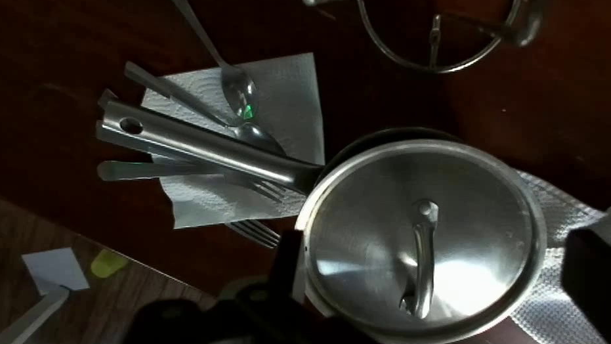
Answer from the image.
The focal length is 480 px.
> Q: distance between the silver lid near 396,217 and the spot at 232,181?
around 169 millimetres
> In the actual world, the spot at 86,256 is how far from the spot at 359,236?
around 1266 millimetres
> Which of the silver lid near 396,217 or the spot at 170,272 is the shorter distance from the camera?
the silver lid near 396,217
> Which would the camera see as farther away: the spot at 86,256 or the spot at 149,164?
the spot at 86,256
> Measure how far the spot at 170,272 and the spot at 149,164 are from each other.
around 119 millimetres
> Is the separation between the spot at 577,205 and the camera under 300 millimetres?
nope
> The spot at 280,137 — depth?
around 431 millimetres
